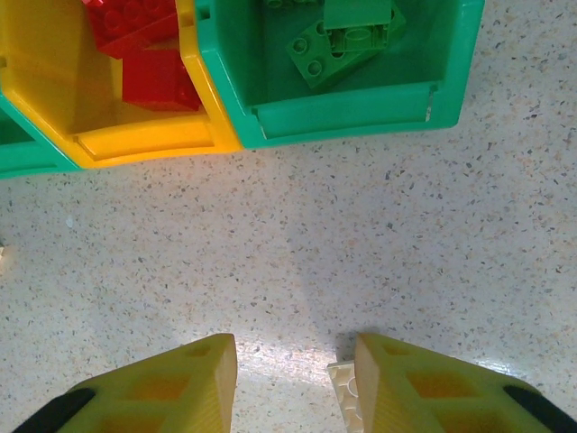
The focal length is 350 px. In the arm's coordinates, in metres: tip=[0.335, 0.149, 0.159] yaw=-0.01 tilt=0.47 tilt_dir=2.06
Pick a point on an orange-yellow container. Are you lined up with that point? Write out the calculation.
Orange-yellow container: pixel (65, 85)
Where the gripper would land: (346, 261)
Offset right in the picture ≈ -0.174 m
Offset up in the picture ≈ 0.118 m
Picture right, in the arm's axes = (cos(yaw), sin(yaw)) = (cos(-0.01), sin(-0.01)) = (1.000, -0.010)
Picture up, in the arm's axes = (-sin(yaw), cos(yaw)) = (0.010, 1.000)
Move = offset right · picture right + offset up · picture up = -0.174 · (1.000, -0.010) + 0.118 · (0.010, 1.000) = (-0.173, 0.120) m
New position = tip + move = (0.335, 0.149) + (-0.173, 0.120) = (0.162, 0.269) m
Distance to move = √((-0.173)² + 0.120²) = 0.211 m
Lined up (within 0.02 m)? 0.211 ≥ 0.02, so no
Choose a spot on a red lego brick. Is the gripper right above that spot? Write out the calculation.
Red lego brick: pixel (157, 83)
Where the gripper would land: (346, 261)
Offset right in the picture ≈ -0.113 m
Offset up in the picture ≈ 0.116 m
Picture right, in the arm's axes = (cos(yaw), sin(yaw)) = (cos(-0.01), sin(-0.01)) = (1.000, -0.010)
Picture up, in the arm's axes = (-sin(yaw), cos(yaw)) = (0.010, 1.000)
Move = offset right · picture right + offset up · picture up = -0.113 · (1.000, -0.010) + 0.116 · (0.010, 1.000) = (-0.112, 0.117) m
New position = tip + move = (0.335, 0.149) + (-0.112, 0.117) = (0.223, 0.266) m
Distance to move = √((-0.112)² + 0.117²) = 0.162 m
Lined up (within 0.02 m)? 0.162 ≥ 0.02, so no
